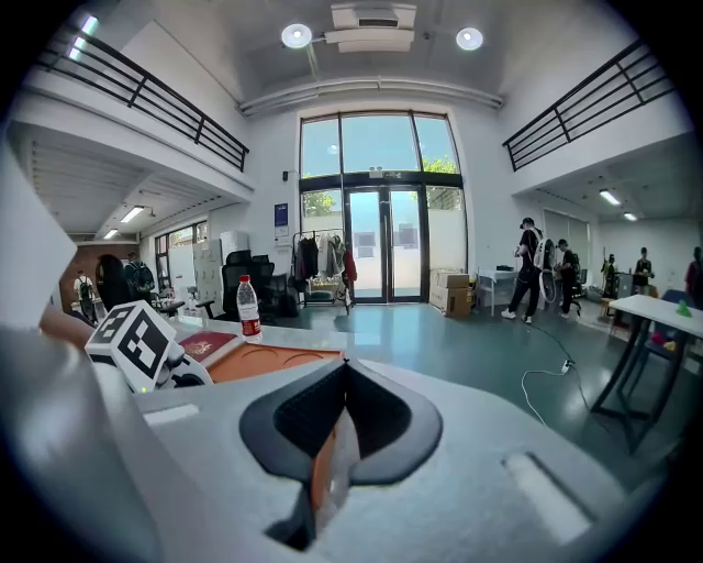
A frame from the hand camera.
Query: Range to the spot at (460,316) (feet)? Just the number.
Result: 7.9
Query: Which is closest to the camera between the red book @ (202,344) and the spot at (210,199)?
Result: red book @ (202,344)
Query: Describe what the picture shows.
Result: A fisheye view from a gripper shows a bright, high-ceilinged workspace with glass doors, a clothes rack, a table with a few items on it, and several people in the background.
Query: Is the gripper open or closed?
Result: The gripper's dark fingers are closed, with their tips together.
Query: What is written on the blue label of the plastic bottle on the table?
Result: The bottle's label is red, not blue.
